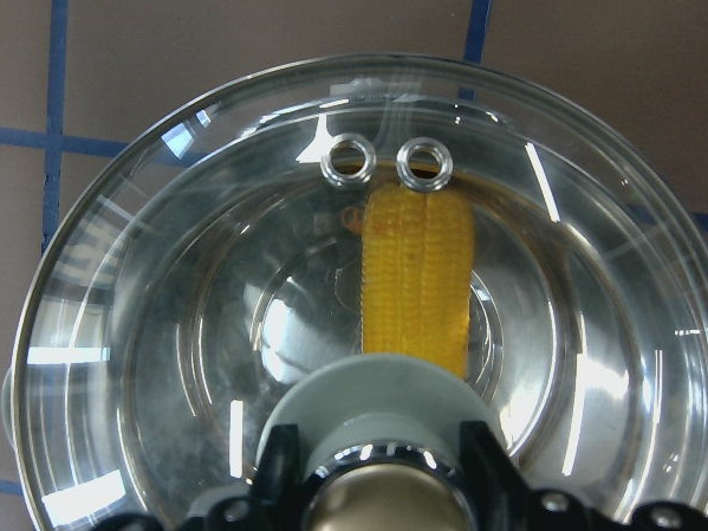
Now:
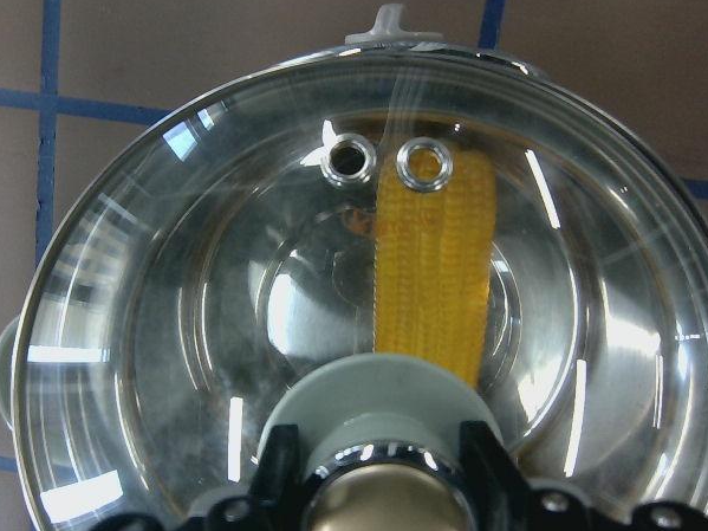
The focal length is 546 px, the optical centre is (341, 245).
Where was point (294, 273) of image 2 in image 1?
[290, 298]
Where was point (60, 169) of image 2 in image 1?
[65, 204]
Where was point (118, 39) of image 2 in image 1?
[121, 82]
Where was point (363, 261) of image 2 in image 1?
[353, 291]
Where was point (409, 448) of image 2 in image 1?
moved
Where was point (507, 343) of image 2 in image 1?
[490, 368]
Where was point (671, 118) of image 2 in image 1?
[642, 152]
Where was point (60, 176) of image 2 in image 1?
[65, 211]
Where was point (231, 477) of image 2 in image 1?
hidden
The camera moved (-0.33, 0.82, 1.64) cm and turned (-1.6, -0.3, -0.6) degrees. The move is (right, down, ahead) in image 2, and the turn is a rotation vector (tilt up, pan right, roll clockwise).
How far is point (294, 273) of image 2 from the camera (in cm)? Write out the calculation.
Same point in image 1: (290, 298)
Lens distortion: small
Corrected for the turn = (290, 298) rotated by (1.6, 0.3, 0.6) degrees = (293, 282)
Shift in y = 282 - 273 = 9 px, too small to triangulate
Depth by eye ~ 26.3 cm
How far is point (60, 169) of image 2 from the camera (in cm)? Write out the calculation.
Same point in image 1: (65, 204)
Lens distortion: small
Corrected for the turn = (65, 204) rotated by (1.6, 0.3, 0.6) degrees = (68, 186)
Shift in y = 186 - 169 = 17 px
Pixels from centre = 186 - 245 = -59 px
Depth = (focal length * move down - pixels from centre * move ahead) / shift = (546 * 0.82 - (-59) * 1.64) / 17 = (447.72 - (-96.76)) / 17 = 544.48 / 17 = 32.0 cm
